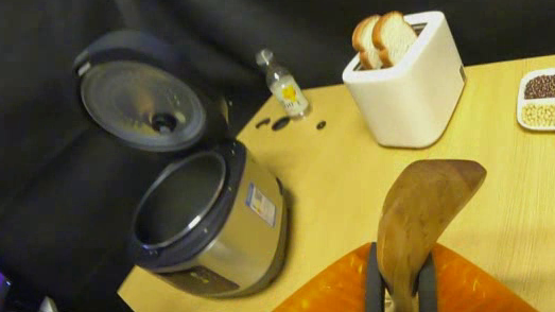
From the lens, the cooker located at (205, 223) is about 16.5 in away.
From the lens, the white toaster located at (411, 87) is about 17.6 in away.
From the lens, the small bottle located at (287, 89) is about 30.7 in away.
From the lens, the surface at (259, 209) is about 18.8 in away.
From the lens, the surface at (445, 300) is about 3.6 in away.
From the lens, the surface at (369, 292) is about 4.1 in away.
